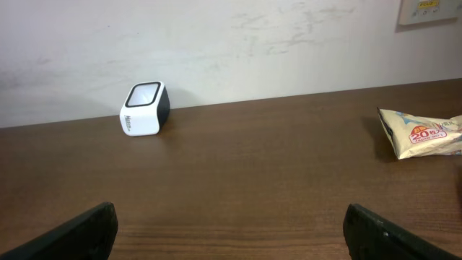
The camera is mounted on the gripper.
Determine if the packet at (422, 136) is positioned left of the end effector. No.
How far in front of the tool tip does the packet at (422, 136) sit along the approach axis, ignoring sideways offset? Approx. 225mm.
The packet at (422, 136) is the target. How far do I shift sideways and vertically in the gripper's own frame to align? Right: 273mm, down: 75mm.
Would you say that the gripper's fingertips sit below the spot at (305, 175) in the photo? Yes.
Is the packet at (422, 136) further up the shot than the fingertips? Yes.
